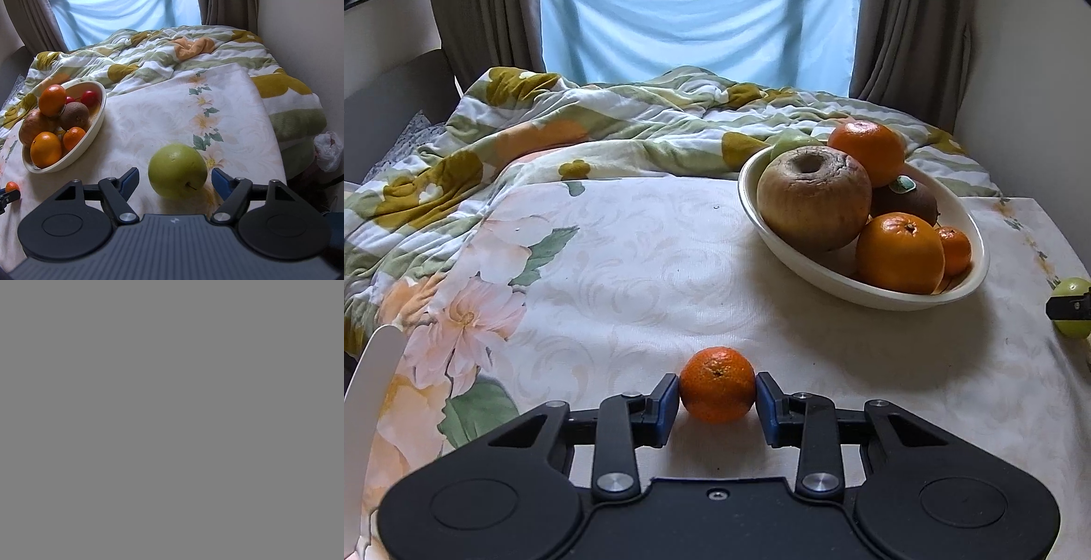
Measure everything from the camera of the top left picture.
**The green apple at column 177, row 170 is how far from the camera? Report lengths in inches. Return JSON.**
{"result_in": 4.4}

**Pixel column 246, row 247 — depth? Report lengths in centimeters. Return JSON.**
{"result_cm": 3.9}

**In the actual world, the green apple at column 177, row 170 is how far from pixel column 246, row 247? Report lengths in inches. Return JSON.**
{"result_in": 3.0}

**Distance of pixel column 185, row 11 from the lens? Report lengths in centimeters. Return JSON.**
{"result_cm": 107.3}

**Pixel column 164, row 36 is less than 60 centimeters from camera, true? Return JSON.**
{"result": false}

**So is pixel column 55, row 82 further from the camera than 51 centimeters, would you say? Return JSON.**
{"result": true}

